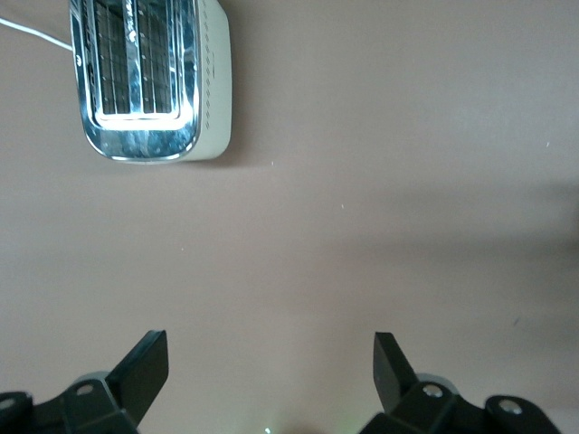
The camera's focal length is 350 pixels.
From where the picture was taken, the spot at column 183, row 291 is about 65.1 centimeters away.
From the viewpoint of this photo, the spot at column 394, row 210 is 59.5 centimeters away.
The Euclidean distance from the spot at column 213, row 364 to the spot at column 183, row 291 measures 15.7 centimeters.
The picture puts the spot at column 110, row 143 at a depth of 44.4 centimeters.
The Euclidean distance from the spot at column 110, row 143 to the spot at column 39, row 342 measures 50.3 centimeters.
